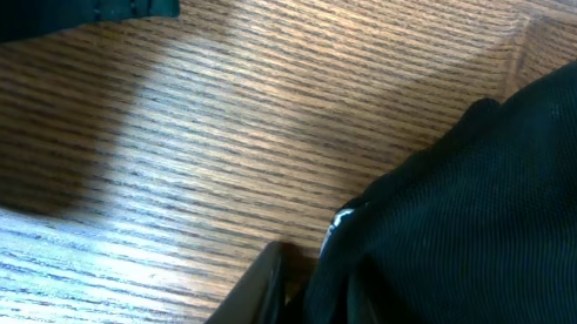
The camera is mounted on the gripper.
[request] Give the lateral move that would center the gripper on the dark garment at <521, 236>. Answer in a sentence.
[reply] Seen from the wrist camera, the dark garment at <521, 236> is offset from the fingertips by 0.053 meters right.
